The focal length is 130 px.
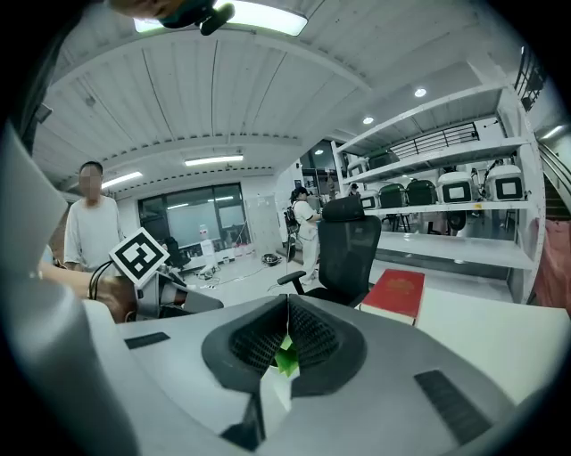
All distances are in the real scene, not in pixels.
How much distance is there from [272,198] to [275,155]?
1.342 meters

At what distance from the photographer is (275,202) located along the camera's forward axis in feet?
14.391

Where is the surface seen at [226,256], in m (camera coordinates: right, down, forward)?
(-2.046, 0.858, 4.186)

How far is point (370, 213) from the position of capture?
1.431 m

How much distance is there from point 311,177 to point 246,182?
298.7 cm

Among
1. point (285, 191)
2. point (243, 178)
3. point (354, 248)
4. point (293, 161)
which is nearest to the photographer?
point (354, 248)

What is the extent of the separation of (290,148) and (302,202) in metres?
2.141

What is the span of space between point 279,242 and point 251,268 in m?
1.396

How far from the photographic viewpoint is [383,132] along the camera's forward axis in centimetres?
107.5

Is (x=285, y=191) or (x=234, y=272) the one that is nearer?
(x=234, y=272)

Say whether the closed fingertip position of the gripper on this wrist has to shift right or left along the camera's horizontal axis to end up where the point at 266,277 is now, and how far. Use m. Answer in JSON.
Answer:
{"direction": "left", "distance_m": 0.458}

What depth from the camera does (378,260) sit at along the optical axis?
1986 millimetres

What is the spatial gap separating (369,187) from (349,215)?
153.1 centimetres

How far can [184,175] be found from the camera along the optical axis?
3.458m

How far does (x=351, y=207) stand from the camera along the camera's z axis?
0.828 metres

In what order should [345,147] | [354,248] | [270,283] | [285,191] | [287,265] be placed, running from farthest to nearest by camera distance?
[285,191], [287,265], [270,283], [345,147], [354,248]

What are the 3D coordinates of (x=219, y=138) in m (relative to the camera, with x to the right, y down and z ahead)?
(-1.309, -1.766, 2.135)

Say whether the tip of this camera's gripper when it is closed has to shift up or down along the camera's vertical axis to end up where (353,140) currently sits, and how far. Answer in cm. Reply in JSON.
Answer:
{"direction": "up", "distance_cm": 111.1}

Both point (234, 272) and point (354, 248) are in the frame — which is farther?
point (234, 272)

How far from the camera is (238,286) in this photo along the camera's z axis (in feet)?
8.417

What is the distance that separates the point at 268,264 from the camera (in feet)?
11.285

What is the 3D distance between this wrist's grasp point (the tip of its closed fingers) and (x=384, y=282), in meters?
0.521

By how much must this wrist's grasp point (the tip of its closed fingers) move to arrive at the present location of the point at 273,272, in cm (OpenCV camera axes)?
(-32.3, 89.6, 284.8)

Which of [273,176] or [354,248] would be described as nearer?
[354,248]

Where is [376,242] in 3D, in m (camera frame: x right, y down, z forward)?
(0.514, 0.073, 0.706)

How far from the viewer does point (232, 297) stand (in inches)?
87.14

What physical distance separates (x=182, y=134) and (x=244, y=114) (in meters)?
1.192
